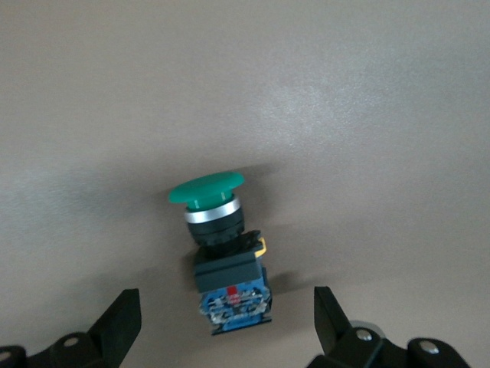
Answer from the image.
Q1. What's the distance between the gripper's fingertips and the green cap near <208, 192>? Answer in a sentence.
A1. The distance from the fingertips to the green cap near <208, 192> is 5.9 cm.

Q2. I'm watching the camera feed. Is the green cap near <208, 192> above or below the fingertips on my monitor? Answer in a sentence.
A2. In the picture, the green cap near <208, 192> is above the fingertips.

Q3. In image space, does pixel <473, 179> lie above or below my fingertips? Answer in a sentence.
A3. In the photo, pixel <473, 179> is above the fingertips.

